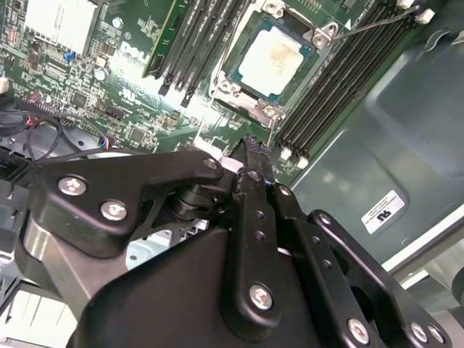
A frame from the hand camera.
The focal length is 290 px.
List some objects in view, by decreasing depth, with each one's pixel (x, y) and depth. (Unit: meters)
1. black cable: [73, 146], 0.277 m
2. black cable: [90, 152], 0.272 m
3. black RAM slot: [298, 118], 0.268 m
4. black cable: [58, 127], 0.268 m
5. green motherboard: [114, 84], 0.252 m
6. green RAM module: [172, 23], 0.206 m

